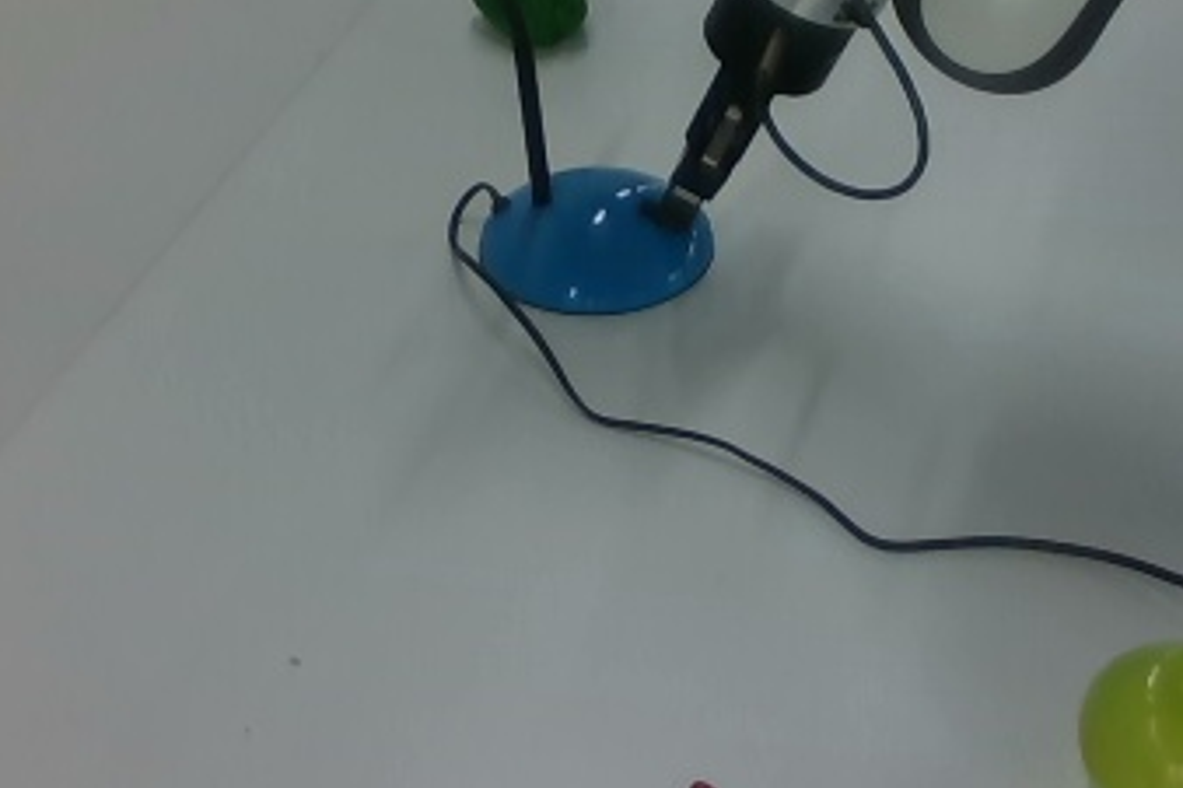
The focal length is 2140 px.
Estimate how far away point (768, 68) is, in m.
1.119
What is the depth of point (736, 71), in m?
1.127
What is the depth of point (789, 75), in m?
1.122
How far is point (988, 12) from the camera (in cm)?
95.1
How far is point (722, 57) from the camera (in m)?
1.129
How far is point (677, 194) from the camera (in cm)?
121.2
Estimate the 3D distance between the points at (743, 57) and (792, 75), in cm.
2.7
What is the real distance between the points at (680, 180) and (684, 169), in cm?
3.0
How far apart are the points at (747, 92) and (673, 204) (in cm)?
10.8
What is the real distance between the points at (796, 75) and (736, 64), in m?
0.032
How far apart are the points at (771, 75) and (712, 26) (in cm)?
4.3
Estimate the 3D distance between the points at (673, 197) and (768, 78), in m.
0.117
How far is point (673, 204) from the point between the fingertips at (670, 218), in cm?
2.4
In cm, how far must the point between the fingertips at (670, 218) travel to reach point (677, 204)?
2.5
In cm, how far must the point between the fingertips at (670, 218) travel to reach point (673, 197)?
2.8
